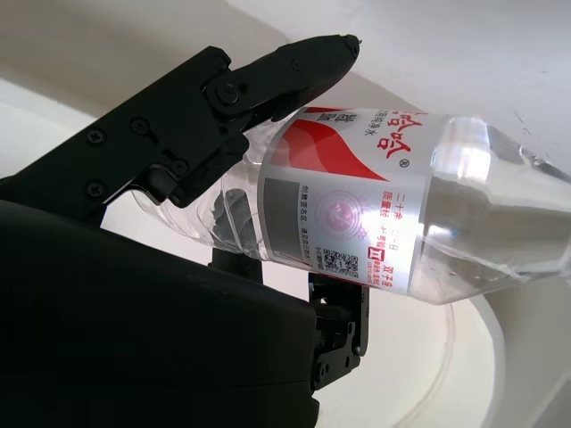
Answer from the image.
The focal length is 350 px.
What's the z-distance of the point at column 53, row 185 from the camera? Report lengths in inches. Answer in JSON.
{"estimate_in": 2.5}
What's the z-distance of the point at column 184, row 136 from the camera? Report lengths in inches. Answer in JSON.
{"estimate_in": 3.1}
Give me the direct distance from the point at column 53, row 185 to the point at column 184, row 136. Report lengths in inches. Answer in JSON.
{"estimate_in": 1.1}
